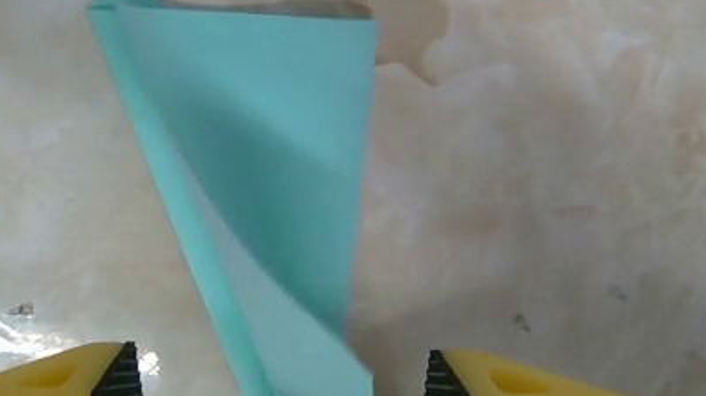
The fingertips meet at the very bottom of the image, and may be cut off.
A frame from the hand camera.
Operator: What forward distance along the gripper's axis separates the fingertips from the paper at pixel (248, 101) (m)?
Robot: Around 0.103 m to go.
